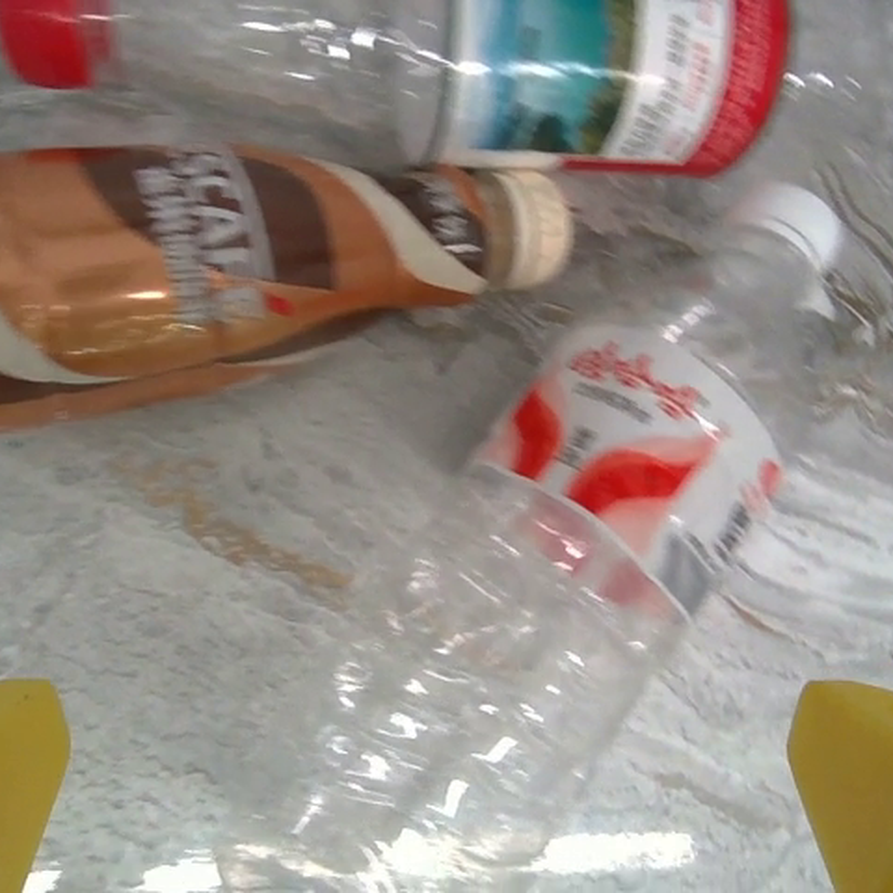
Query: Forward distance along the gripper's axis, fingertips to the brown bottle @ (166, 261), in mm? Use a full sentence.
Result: Counting only the direction the gripper points, the brown bottle @ (166, 261) is ahead of the jaw tips by 78 mm.
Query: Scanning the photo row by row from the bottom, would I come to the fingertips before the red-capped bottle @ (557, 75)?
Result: Yes.
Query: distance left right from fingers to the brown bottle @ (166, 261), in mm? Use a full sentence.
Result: Relative to the jaws, the side-to-side position of the brown bottle @ (166, 261) is 52 mm left.
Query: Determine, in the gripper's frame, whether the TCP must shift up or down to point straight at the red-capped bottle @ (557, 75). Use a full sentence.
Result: For pointing at the red-capped bottle @ (557, 75), the required vertical shift in the gripper frame is up.
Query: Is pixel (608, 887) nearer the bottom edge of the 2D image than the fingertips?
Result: Yes.
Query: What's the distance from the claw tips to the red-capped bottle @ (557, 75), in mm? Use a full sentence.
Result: The distance from the fingertips to the red-capped bottle @ (557, 75) is 153 mm.
